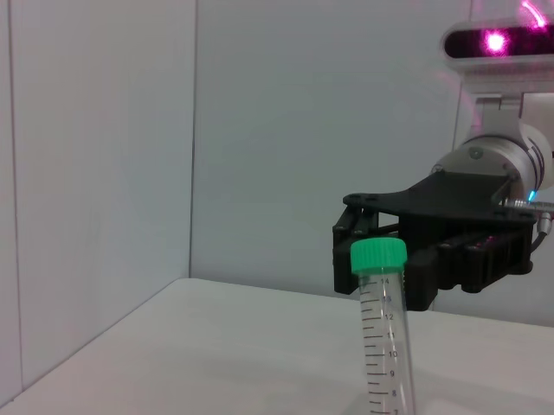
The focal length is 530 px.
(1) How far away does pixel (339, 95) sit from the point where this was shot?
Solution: ~733mm
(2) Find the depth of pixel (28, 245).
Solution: ~476mm
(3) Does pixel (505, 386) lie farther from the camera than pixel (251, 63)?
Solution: no
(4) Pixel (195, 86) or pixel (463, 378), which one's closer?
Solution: pixel (463, 378)
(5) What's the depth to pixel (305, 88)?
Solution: ~740mm
